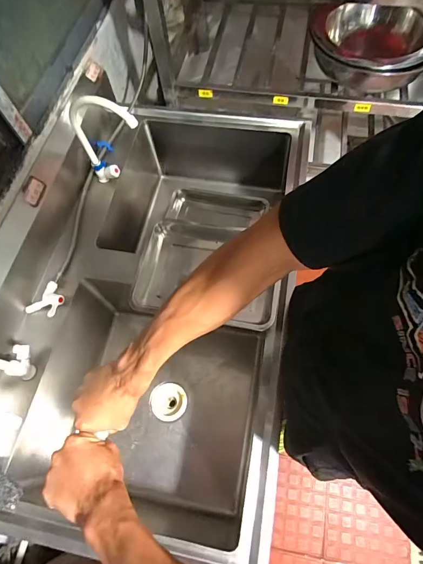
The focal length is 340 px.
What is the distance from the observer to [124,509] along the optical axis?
380mm

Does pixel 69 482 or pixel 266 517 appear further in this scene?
pixel 266 517

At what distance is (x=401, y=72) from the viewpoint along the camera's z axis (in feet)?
3.082

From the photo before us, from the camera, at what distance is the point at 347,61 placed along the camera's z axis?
96.0 centimetres

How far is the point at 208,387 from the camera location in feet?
3.411

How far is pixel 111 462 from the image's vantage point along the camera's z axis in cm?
44.3

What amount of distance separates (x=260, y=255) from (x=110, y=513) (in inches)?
12.74

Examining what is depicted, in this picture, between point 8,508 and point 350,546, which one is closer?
point 8,508

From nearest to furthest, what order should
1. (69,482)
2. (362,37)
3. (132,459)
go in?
(69,482), (132,459), (362,37)

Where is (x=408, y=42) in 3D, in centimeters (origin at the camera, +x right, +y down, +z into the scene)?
(61.7, -74.8, 103.0)

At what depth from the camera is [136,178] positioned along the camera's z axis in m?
1.351

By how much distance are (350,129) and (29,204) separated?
1.609 metres

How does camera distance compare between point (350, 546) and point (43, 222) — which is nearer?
point (43, 222)

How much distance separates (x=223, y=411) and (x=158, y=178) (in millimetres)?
890

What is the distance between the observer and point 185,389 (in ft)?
3.403

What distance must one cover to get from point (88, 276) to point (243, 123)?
69.6cm

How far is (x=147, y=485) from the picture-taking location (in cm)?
91.9

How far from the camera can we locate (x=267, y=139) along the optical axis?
1115mm

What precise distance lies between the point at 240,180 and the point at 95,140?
0.544m

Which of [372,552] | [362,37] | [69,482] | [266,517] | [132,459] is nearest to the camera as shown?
[69,482]

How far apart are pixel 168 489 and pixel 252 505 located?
325 mm

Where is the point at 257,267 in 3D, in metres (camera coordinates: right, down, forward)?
(0.050, -0.016, 0.362)

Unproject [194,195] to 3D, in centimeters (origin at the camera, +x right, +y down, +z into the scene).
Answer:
(-6.2, -31.5, 122.5)
